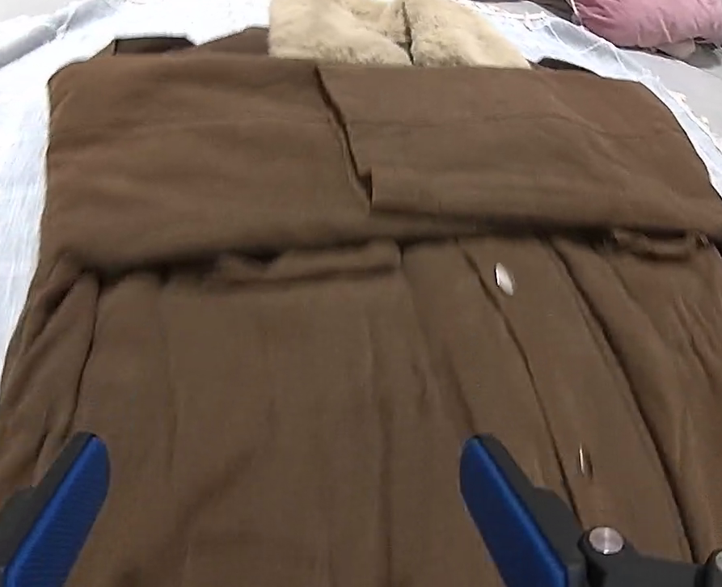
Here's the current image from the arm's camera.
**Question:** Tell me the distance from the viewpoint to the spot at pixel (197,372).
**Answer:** 200 millimetres

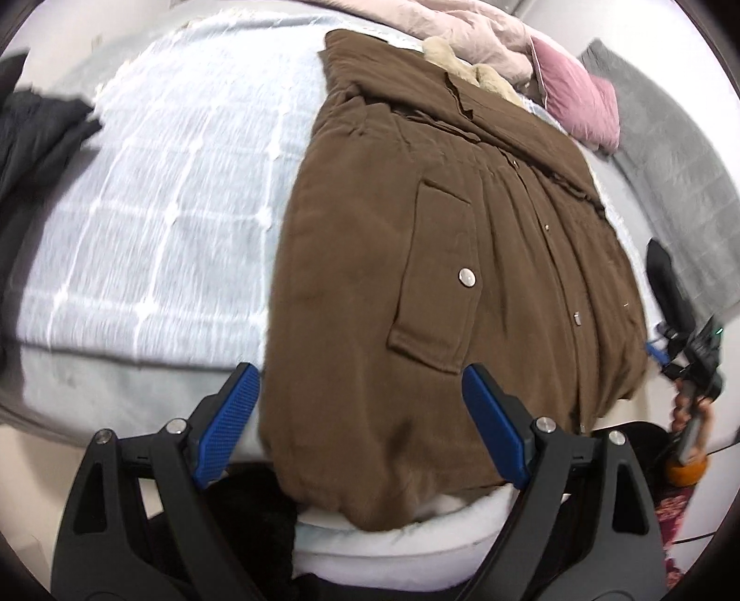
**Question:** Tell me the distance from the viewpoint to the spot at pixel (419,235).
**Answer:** 190 millimetres

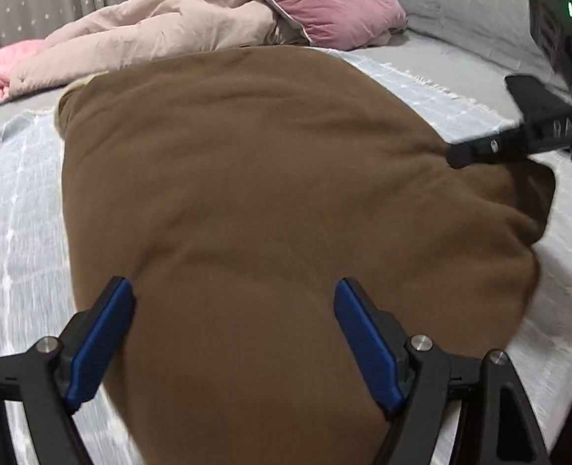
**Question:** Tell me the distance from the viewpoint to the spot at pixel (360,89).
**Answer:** 210 millimetres

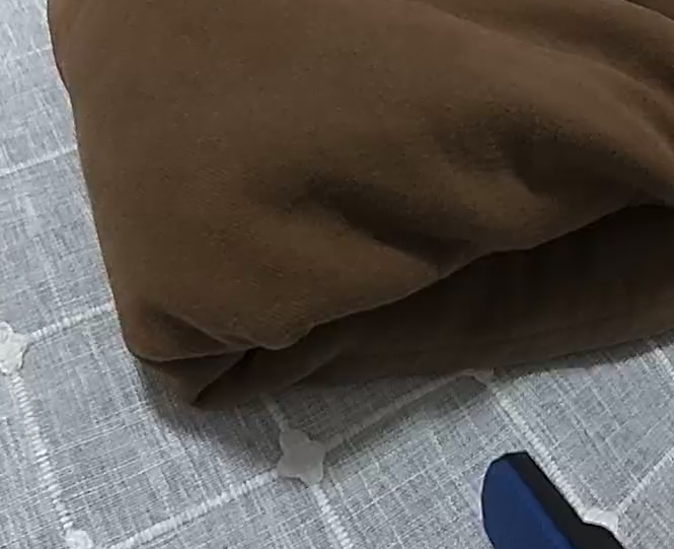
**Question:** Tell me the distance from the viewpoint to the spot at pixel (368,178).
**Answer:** 139 millimetres

